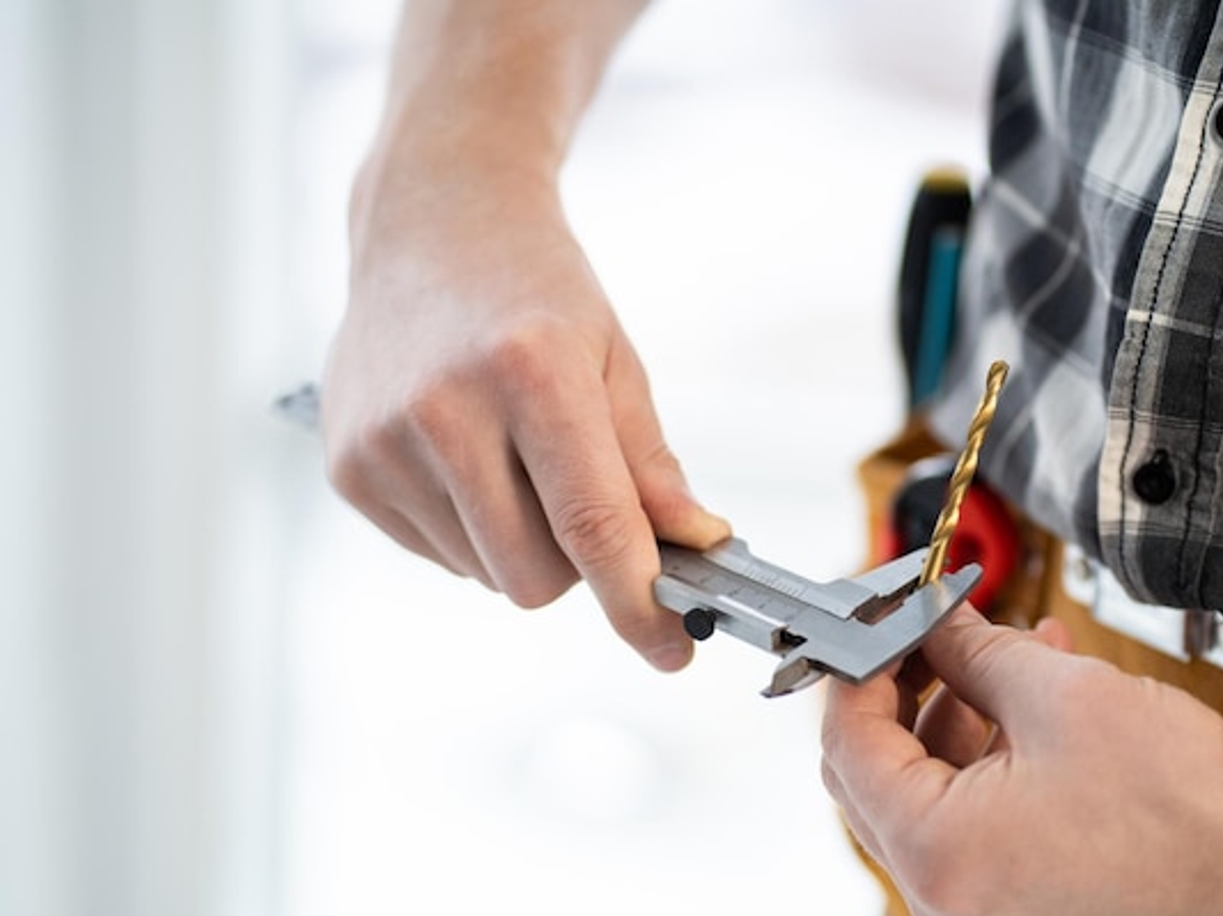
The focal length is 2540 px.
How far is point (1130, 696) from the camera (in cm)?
65.7
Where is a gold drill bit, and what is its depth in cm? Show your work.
Position in the image: (962, 476)
Edge pixels: (921, 586), (1001, 361)
Span in pixels = sqrt((1001 - 921)^2 + (586 - 361)^2) = 239 px
Real span: about 6.8 cm
Depth = focal length * real span / span in pixels = 2540 * 6.8 / 239 = 72.3 cm
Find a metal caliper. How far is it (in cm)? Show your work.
Position in the image: (808, 609)
Edge pixels: (655, 593), (951, 614)
Span in pixels = sqrt((951 - 655)^2 + (614 - 593)^2) = 297 px
Real span: about 8.5 cm
Depth = focal length * real span / span in pixels = 2540 * 8.5 / 297 = 72.7 cm
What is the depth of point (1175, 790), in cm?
64.4
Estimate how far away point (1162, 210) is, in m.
0.723
